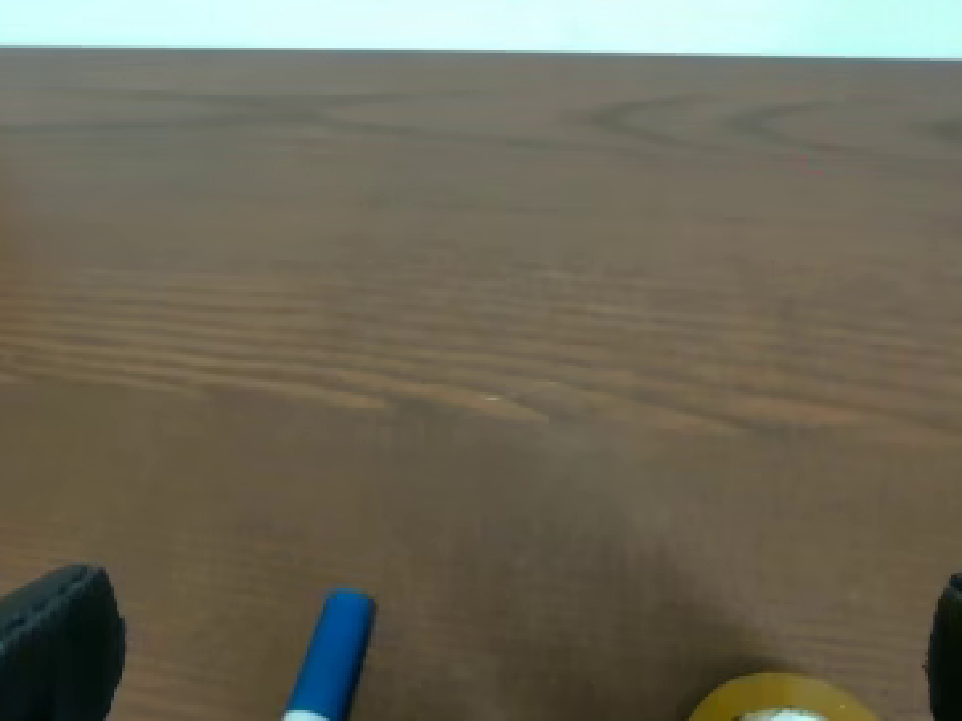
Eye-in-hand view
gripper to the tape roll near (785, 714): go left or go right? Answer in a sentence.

Relative to the end effector, the tape roll near (785, 714) falls on the right.

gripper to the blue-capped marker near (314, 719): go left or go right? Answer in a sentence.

Relative to the end effector, the blue-capped marker near (314, 719) falls on the left.

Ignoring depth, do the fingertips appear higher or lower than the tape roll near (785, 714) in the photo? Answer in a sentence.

In the photo, the fingertips appear higher than the tape roll near (785, 714).

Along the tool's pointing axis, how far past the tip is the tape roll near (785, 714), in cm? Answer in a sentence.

Ignoring sideways offset, the tape roll near (785, 714) is ahead of the fingertips along the gripper's axis by 8.1 centimeters.

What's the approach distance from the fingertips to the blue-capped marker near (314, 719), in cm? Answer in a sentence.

The approach depth from the fingertips to the blue-capped marker near (314, 719) is about 8.5 centimeters.

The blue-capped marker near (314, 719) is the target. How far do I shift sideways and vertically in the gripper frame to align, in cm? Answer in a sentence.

Aligning the claw with the blue-capped marker near (314, 719) in the tool frame takes 5.2 centimeters left and 12.3 centimeters down.

